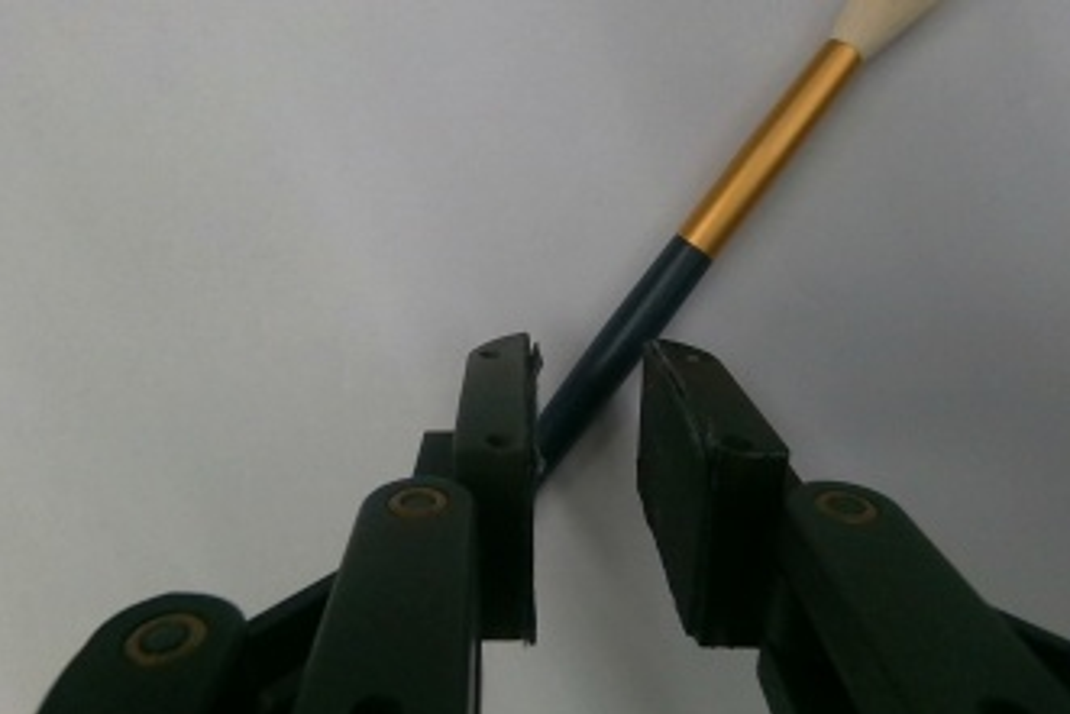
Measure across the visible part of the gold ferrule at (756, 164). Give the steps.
Actual size ≈ 3.7 cm
Opposite edges: (696, 244), (847, 46)
Apparent size = √((847 - 696)² + (244 - 46)²) = 249 px
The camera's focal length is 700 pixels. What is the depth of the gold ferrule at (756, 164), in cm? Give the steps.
Distance = focal length × actual size / apparent size = 700 × 3.7 / 249 = 10.4 cm
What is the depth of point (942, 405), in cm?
11.6
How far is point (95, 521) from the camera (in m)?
0.150
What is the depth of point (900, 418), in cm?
11.7
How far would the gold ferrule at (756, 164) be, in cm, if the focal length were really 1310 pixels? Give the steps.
Distance = focal length × actual size / apparent size = 1310 × 3.7 / 249 = 19.5 cm
